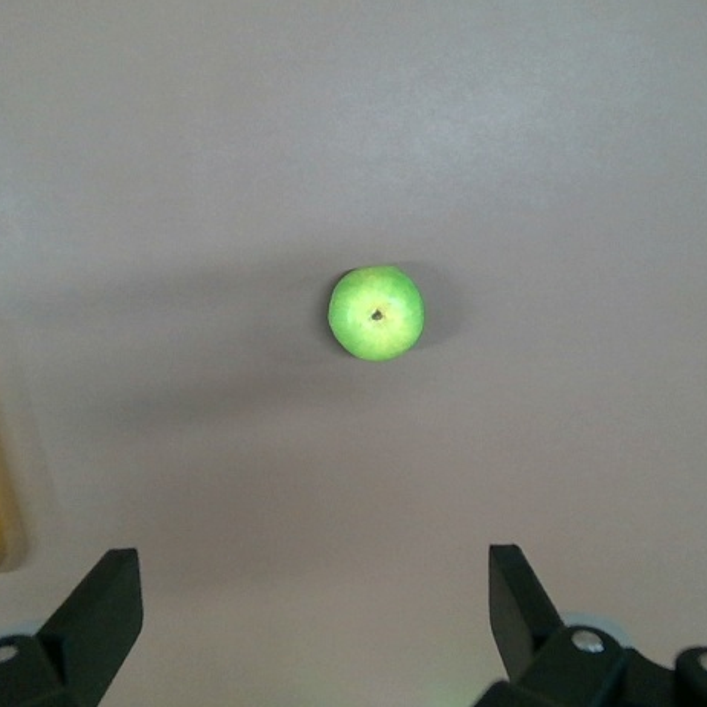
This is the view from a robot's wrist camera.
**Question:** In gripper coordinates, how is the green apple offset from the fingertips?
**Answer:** Right 0.031 m, up 0.044 m and forward 0.315 m.

